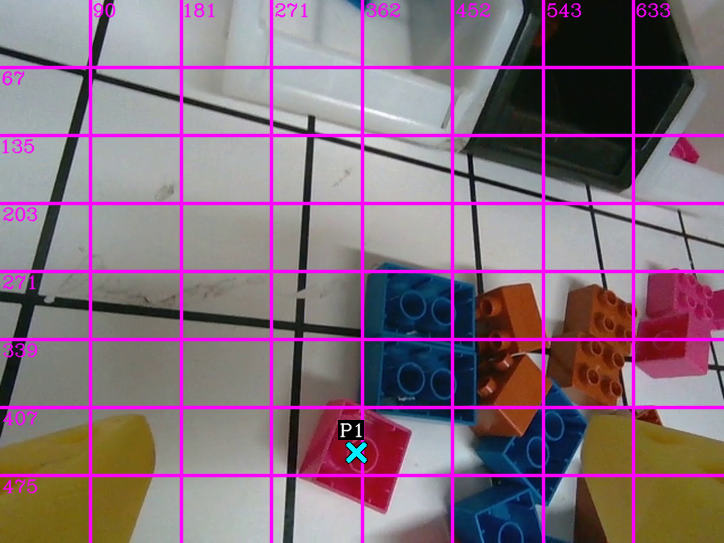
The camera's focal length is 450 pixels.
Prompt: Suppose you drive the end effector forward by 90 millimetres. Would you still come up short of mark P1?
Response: no

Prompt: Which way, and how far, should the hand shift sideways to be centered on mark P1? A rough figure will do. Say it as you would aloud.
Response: left: three millimetres

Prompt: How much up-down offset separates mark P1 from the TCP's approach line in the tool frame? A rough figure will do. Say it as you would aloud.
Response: down: sixty-four millimetres

